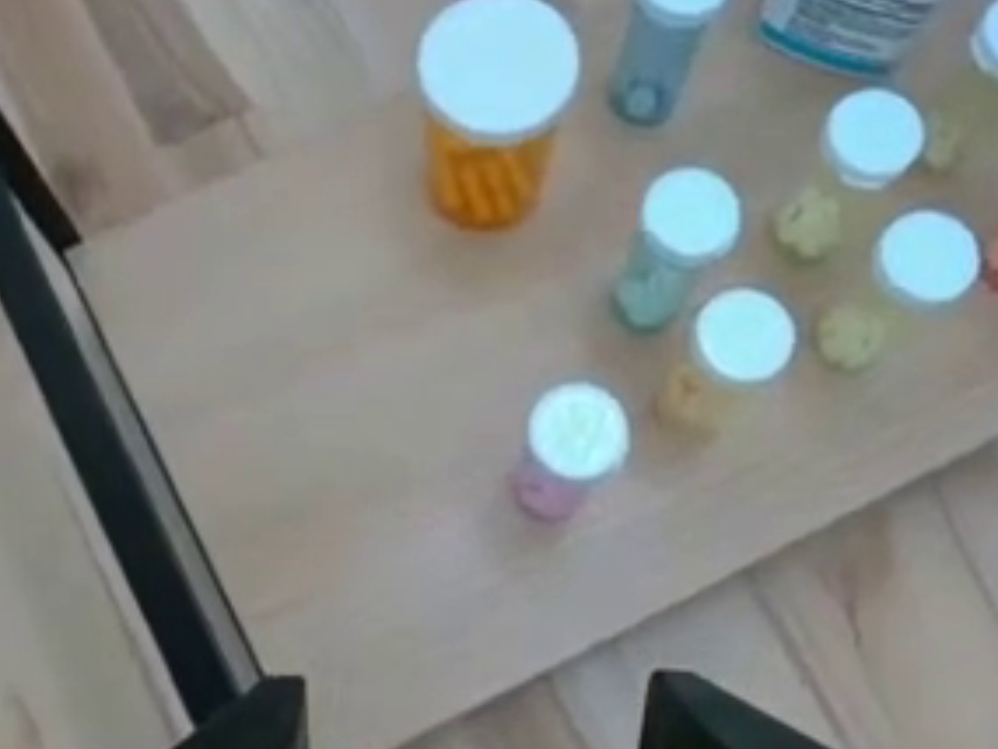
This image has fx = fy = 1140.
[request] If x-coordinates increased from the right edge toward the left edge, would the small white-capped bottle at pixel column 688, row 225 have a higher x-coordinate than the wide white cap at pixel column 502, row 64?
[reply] no
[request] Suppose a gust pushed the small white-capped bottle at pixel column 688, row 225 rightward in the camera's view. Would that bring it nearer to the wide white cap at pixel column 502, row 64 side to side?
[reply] no
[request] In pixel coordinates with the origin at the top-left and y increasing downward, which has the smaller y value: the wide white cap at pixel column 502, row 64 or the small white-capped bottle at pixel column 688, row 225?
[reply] the wide white cap
